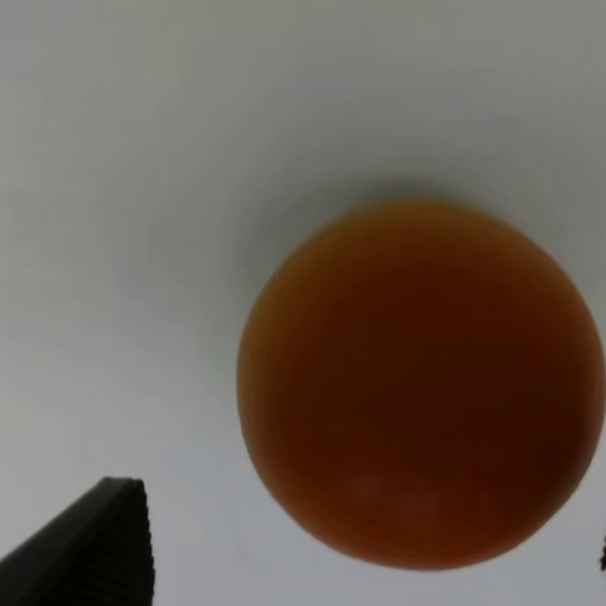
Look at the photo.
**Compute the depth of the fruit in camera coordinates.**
11.2 centimeters

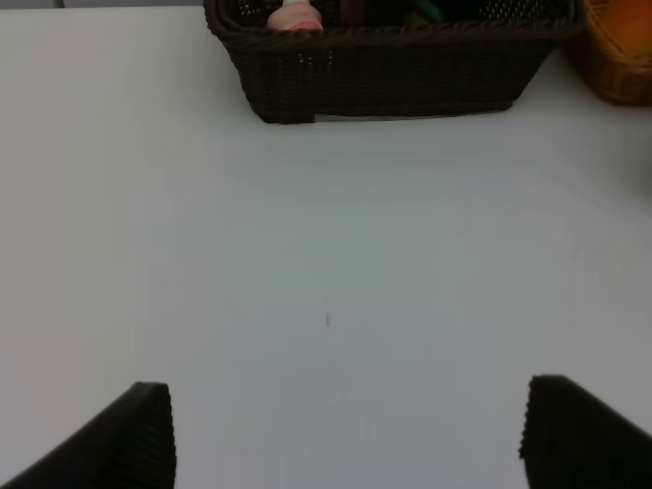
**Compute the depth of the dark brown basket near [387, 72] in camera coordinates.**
50.9 centimeters

